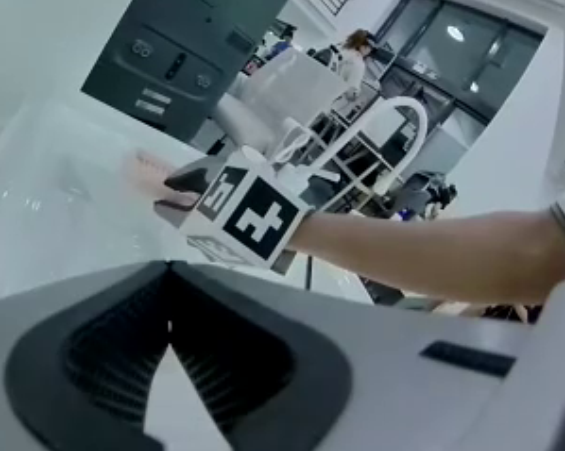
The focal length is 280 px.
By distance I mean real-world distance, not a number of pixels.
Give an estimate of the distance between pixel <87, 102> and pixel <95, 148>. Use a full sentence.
Between pixel <87, 102> and pixel <95, 148>, the distance is 82mm.
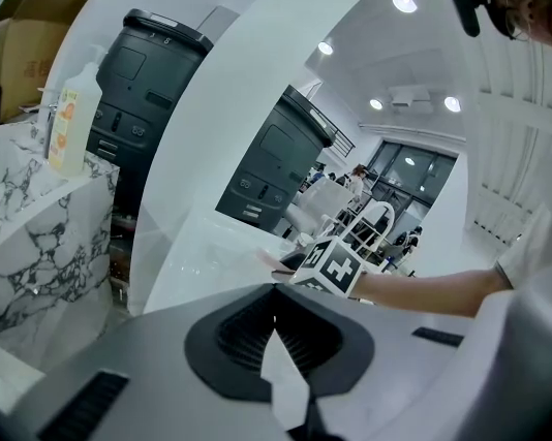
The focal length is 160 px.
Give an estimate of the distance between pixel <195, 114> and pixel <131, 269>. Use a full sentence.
Between pixel <195, 114> and pixel <131, 269>, the distance is 602mm.
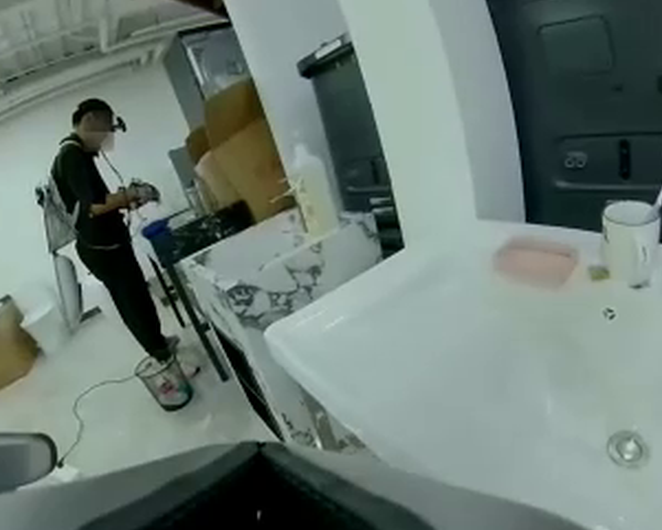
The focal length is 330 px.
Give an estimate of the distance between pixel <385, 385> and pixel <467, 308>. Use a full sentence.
Between pixel <385, 385> and pixel <467, 308>, the distance is 184mm.
